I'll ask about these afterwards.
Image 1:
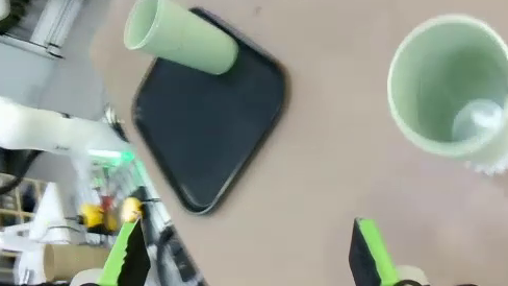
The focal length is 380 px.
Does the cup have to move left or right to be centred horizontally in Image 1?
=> right
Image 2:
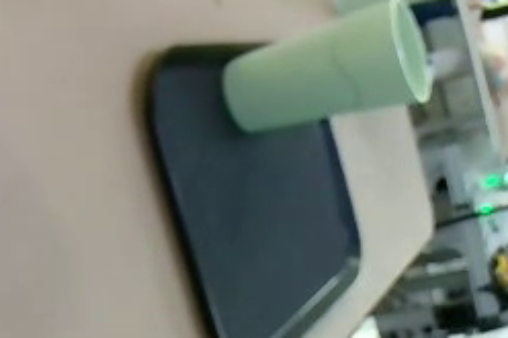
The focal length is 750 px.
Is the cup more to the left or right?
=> right
